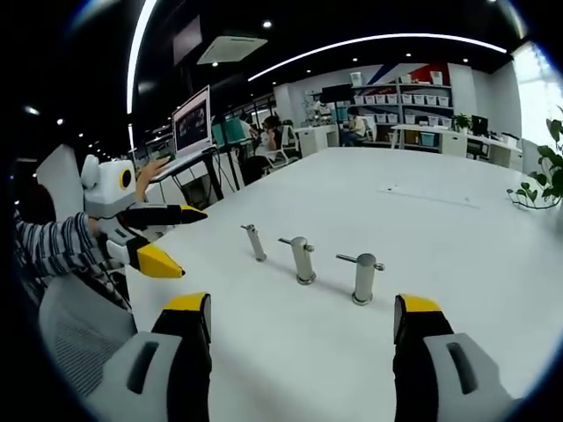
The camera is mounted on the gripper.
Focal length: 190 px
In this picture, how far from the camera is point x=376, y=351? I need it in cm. The camera is 13.3 cm from point x=376, y=351.
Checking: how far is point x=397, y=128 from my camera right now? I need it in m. It's 2.462 m away.
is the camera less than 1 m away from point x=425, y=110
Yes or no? no
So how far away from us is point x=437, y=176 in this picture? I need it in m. The camera is 0.470 m from point x=437, y=176.
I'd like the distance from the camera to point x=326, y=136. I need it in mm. Somewhere near 3734 mm.
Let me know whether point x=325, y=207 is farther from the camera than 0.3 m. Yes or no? yes
